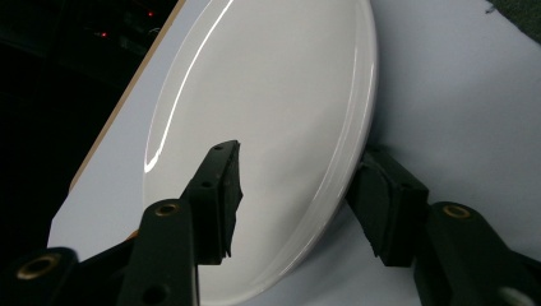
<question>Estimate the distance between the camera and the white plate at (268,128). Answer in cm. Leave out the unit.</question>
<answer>14.7</answer>
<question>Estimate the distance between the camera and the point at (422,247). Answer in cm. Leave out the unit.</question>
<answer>6.6</answer>
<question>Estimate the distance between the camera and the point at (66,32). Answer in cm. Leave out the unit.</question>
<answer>106.7</answer>
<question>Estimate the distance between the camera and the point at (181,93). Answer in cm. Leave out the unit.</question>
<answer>22.9</answer>
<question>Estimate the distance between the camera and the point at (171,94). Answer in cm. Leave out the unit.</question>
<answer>23.1</answer>
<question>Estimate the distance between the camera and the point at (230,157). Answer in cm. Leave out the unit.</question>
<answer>9.1</answer>
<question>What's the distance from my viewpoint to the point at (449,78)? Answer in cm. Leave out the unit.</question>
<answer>9.3</answer>
